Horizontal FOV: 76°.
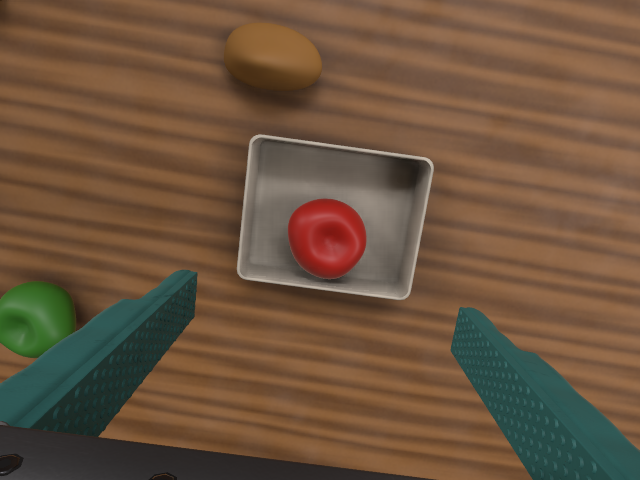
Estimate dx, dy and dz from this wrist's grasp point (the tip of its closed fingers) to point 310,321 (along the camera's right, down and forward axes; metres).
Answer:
(-0.013, 0.051, 0.232)

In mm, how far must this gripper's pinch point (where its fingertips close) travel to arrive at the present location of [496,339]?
78

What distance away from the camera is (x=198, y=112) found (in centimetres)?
39.5

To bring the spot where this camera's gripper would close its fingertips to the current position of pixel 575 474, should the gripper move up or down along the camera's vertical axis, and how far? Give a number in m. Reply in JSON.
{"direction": "down", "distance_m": 0.025}

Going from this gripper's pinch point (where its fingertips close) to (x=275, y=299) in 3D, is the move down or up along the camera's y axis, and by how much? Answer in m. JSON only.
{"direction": "down", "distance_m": 0.027}

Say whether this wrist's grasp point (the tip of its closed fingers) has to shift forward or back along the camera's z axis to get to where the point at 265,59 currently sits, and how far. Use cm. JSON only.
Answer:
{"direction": "forward", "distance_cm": 13.1}

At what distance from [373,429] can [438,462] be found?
0.086 meters

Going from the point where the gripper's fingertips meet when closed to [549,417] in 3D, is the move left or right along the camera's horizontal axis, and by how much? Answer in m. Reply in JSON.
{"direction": "right", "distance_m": 0.064}

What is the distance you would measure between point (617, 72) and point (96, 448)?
1.589ft

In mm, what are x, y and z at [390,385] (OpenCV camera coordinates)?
(77, 159, 451)

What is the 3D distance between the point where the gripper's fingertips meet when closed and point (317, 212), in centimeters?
16.4

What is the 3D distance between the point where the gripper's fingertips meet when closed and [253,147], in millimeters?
202

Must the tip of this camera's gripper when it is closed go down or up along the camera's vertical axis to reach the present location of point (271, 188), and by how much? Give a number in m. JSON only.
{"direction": "up", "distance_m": 0.086}

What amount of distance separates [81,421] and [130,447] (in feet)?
0.158

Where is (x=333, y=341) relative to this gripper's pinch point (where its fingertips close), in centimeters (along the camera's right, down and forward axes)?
(1.1, 7.3, 23.6)

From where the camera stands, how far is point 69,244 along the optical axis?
0.423 m

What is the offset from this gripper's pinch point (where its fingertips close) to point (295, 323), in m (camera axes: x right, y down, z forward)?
(-0.029, 0.053, 0.232)

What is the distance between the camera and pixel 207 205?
1.356 feet

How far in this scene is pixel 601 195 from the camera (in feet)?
1.336

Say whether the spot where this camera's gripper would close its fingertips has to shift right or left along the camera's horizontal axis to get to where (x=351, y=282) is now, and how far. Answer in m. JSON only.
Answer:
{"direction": "right", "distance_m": 0.028}
